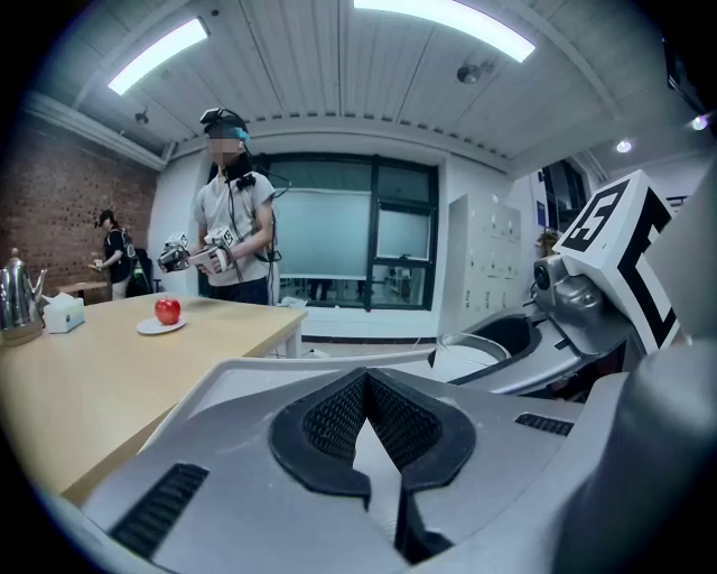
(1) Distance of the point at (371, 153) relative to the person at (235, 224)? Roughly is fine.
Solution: roughly 224 centimetres
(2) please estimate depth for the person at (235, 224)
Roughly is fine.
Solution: roughly 69 centimetres
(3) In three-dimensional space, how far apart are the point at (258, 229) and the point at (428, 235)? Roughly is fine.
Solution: roughly 225 centimetres
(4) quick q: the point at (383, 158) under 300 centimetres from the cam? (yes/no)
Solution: yes
